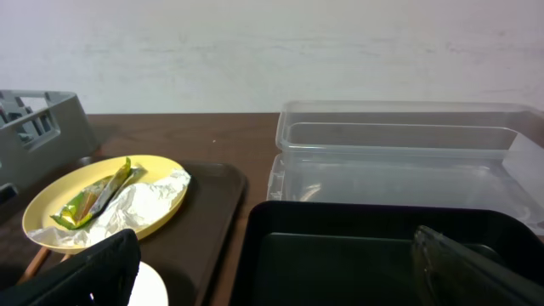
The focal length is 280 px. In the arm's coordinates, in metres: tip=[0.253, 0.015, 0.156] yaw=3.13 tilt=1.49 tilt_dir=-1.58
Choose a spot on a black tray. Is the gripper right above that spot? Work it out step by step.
Black tray: pixel (325, 257)
Where the gripper would land: below the image
Offset right in the image ≈ 0.050 m
Offset up in the image ≈ 0.129 m
Image right, in the arm's axes = (cos(yaw), sin(yaw)) = (cos(3.13), sin(3.13)) = (-1.000, 0.012)
Image up, in the arm's axes = (-sin(yaw), cos(yaw)) = (-0.012, -1.000)
Move = offset right × image right + offset up × image up = 0.050 × (-1.000, 0.012) + 0.129 × (-0.012, -1.000) = (-0.052, -0.128) m
Target = tip + move = (0.253, 0.015) + (-0.052, -0.128) = (0.201, -0.113) m
Distance to move = √((-0.052)² + (-0.128)²) = 0.138 m
Lined up (within 0.02 m)? 0.138 ≥ 0.02, so no
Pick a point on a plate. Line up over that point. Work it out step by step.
Plate: pixel (59, 192)
Where the gripper would land: below the image
Offset right in the image ≈ -0.288 m
Offset up in the image ≈ 0.222 m
Image right, in the arm's axes = (cos(yaw), sin(yaw)) = (cos(3.13), sin(3.13)) = (-1.000, 0.012)
Image up, in the arm's axes = (-sin(yaw), cos(yaw)) = (-0.012, -1.000)
Move = offset right × image right + offset up × image up = -0.288 × (-1.000, 0.012) + 0.222 × (-0.012, -1.000) = (0.285, -0.225) m
Target = tip + move = (0.253, 0.015) + (0.285, -0.225) = (0.538, -0.210) m
Distance to move = √(0.285² + (-0.225)²) = 0.363 m
Lined up to begin with (within 0.02 m)? 0.363 ≥ 0.02, so no
